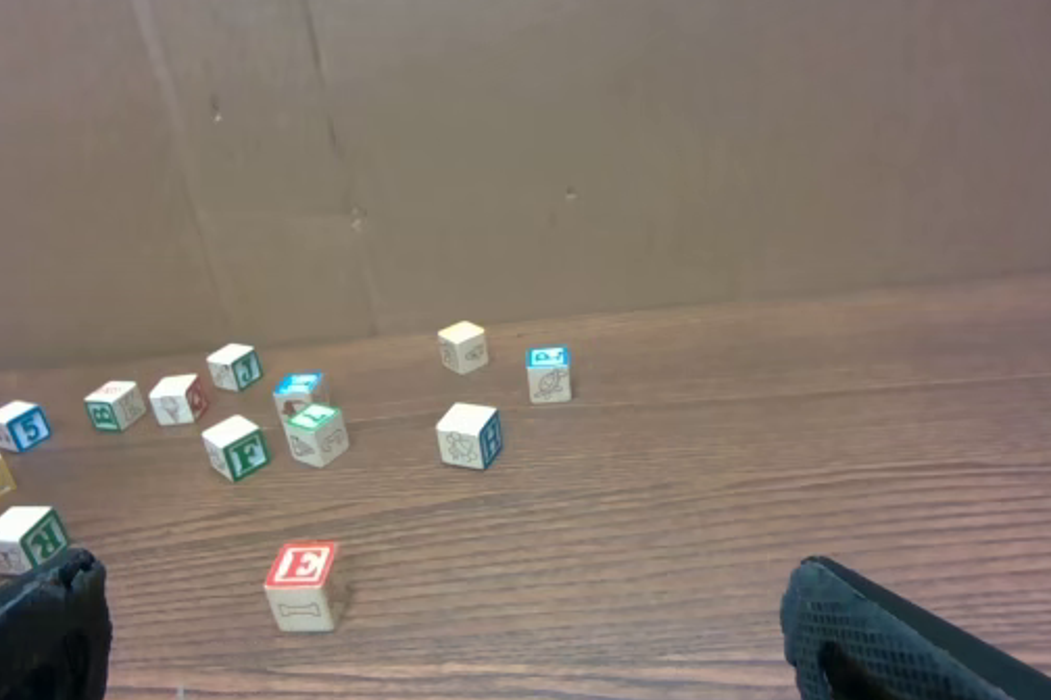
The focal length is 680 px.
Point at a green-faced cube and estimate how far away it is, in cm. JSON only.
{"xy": [232, 438], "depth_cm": 45.6}
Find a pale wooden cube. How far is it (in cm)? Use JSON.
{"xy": [23, 538], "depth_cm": 39.0}
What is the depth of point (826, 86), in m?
0.52
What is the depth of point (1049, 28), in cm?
48.4
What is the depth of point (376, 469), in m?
0.45
